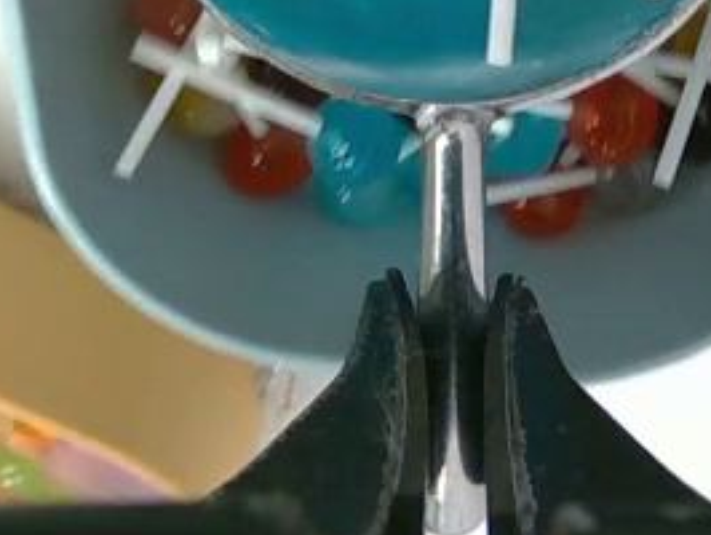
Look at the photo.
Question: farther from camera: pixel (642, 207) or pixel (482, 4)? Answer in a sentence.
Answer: Out of pixel (642, 207) and pixel (482, 4), the one further from the camera is pixel (642, 207).

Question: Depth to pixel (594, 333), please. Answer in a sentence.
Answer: Pixel (594, 333) has a depth from the camera of 0.156 m.

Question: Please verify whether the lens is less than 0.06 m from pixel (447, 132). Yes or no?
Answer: No

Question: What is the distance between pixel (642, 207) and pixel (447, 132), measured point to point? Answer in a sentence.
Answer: The 3D distance between pixel (642, 207) and pixel (447, 132) comes to 0.060 m.

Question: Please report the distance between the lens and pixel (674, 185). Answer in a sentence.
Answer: Pixel (674, 185) lies at roughly 0.160 m from the camera.

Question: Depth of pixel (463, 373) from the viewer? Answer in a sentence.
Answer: In this image, the depth of pixel (463, 373) is roughly 0.117 m.

